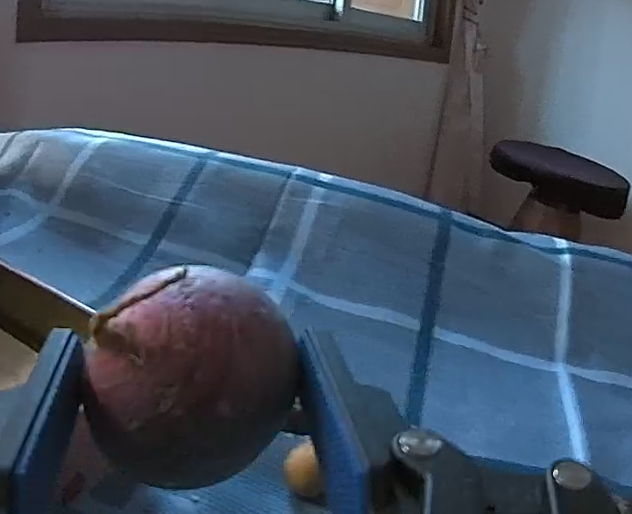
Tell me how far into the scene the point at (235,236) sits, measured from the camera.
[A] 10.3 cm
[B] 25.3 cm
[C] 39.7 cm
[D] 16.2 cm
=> C
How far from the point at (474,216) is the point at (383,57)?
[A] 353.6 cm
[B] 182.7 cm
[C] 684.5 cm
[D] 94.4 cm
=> D
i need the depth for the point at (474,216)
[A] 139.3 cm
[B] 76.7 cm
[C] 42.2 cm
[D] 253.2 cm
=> D
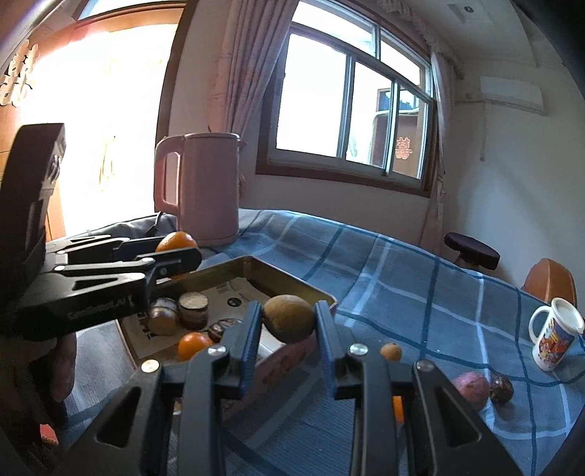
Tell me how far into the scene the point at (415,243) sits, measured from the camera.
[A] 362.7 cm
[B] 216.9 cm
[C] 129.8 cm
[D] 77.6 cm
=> B
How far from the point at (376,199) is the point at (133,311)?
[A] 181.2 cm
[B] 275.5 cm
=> A
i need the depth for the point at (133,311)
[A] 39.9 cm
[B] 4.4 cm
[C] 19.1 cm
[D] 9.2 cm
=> D
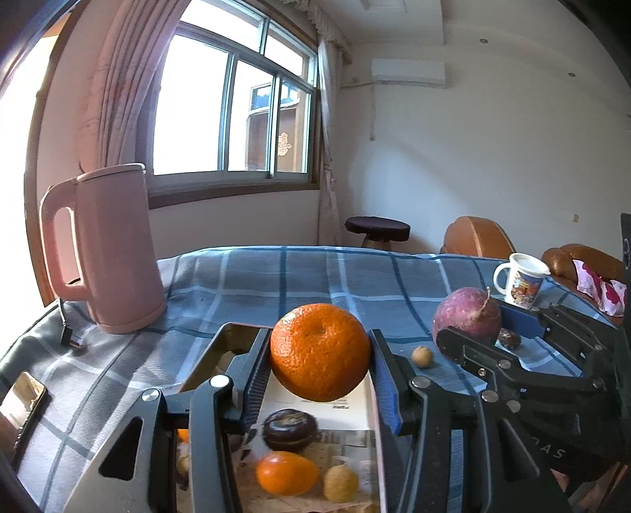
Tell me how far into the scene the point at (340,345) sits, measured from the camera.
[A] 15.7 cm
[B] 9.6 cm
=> B
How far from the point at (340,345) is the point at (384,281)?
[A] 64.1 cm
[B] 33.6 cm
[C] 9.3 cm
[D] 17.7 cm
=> B
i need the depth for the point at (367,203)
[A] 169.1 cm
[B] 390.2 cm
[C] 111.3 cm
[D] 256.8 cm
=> D
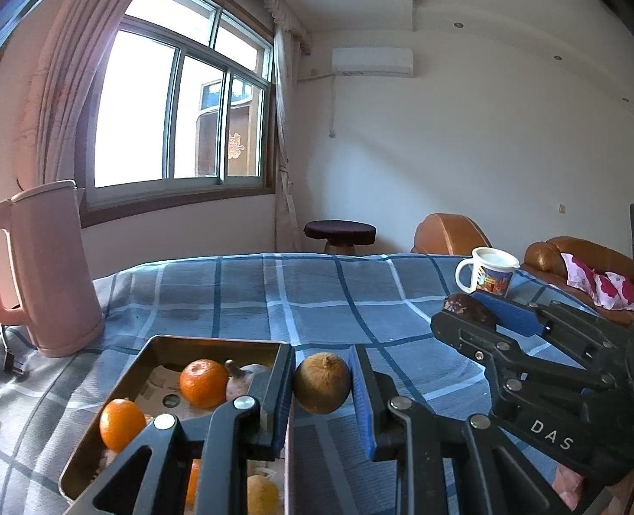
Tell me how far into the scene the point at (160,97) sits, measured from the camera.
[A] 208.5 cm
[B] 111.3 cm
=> B
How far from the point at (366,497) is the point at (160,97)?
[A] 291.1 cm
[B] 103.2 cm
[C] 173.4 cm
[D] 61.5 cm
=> C
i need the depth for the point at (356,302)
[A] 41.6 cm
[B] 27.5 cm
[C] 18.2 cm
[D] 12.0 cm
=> A
